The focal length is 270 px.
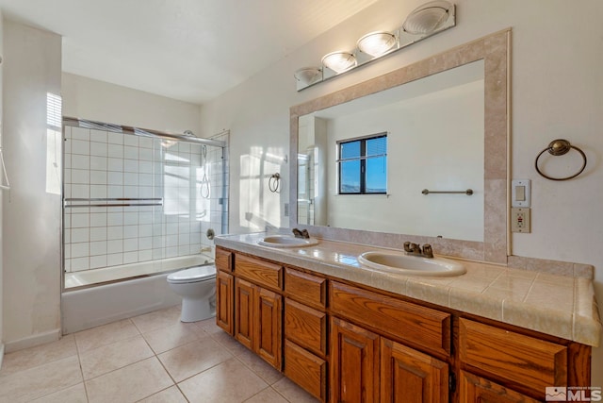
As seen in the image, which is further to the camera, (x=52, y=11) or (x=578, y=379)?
(x=52, y=11)

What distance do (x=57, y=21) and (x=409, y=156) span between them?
2771 millimetres

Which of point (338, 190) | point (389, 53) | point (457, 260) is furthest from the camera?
point (338, 190)

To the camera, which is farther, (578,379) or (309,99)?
(309,99)

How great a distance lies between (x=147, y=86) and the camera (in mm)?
3236

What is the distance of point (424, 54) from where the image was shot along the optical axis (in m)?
1.58

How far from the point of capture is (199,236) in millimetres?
3711

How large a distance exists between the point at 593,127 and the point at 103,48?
11.3 feet

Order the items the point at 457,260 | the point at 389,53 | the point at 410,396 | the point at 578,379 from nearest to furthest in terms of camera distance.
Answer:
the point at 578,379 → the point at 410,396 → the point at 457,260 → the point at 389,53

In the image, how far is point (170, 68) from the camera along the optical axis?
2785mm

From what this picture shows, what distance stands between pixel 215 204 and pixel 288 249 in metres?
2.10

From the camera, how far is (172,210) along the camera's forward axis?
354cm

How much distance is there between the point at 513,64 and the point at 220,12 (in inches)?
73.0

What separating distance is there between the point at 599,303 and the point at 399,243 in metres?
0.86

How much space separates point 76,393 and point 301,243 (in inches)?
64.6

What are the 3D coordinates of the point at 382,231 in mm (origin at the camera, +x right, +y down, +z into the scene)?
(540, 202, 1794)

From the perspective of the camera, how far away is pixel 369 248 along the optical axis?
5.87 feet

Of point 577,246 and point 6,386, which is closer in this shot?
point 577,246

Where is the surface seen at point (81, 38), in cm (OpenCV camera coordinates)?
(-185, -137, 225)

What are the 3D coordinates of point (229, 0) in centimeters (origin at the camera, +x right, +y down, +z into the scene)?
(-48, -135, 180)

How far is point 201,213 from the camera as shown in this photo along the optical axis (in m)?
3.69

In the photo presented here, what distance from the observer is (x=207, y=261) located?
3.40 meters

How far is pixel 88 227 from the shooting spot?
9.96 feet
